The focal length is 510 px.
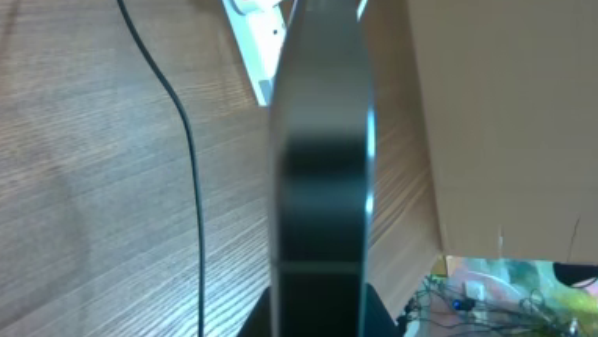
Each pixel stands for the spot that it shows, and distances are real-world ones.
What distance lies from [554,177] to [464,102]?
189 mm

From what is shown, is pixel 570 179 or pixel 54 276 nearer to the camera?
pixel 54 276

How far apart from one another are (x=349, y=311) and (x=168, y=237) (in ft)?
1.32

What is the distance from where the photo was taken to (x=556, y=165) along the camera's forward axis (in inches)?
31.50

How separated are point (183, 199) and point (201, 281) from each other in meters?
0.08

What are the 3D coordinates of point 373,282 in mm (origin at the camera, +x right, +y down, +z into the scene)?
(108, 164, 744)

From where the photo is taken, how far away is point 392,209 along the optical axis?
0.79 metres

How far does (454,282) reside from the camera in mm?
2460

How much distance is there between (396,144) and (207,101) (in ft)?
1.32

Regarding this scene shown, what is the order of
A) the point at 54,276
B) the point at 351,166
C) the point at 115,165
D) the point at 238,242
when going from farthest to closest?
the point at 238,242 → the point at 115,165 → the point at 54,276 → the point at 351,166

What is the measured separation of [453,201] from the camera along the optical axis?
3.016 ft

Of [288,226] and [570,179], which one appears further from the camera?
[570,179]

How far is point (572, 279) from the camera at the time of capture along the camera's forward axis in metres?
1.30

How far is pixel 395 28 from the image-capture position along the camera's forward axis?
31.88 inches

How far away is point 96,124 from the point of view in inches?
15.42

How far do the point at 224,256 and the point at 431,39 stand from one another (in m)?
0.54

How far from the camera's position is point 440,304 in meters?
2.47

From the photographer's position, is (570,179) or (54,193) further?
(570,179)

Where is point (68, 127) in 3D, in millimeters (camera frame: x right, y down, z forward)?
(-168, -30, 375)

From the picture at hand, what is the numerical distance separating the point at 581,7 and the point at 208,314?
2.138 feet

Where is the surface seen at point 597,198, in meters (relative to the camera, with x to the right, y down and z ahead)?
(0.471, 0.047, 0.784)

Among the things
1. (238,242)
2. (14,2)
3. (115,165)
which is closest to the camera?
(14,2)

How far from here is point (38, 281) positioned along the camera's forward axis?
1.182ft
